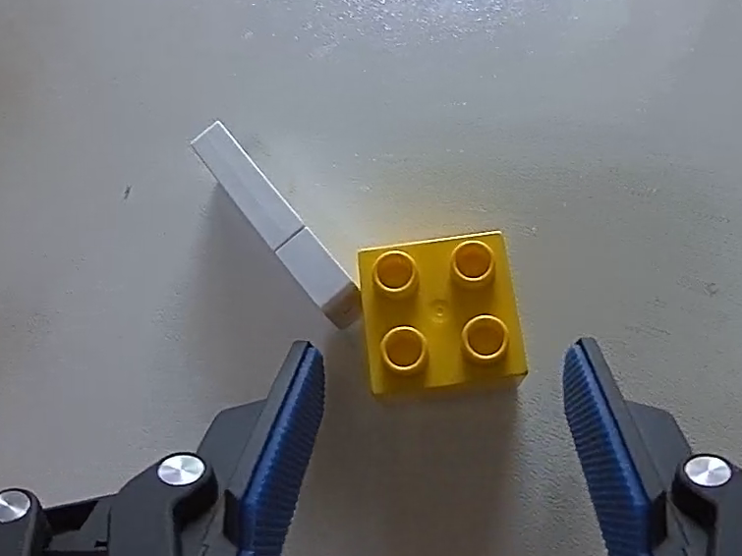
Q: What's the z-distance of the yellow toy brick seen at (442,322) from the camera?
A: 11.8 cm.
Q: What's the minimum gripper opening that fits around the yellow toy brick seen at (442,322)?
A: 3.0 cm.
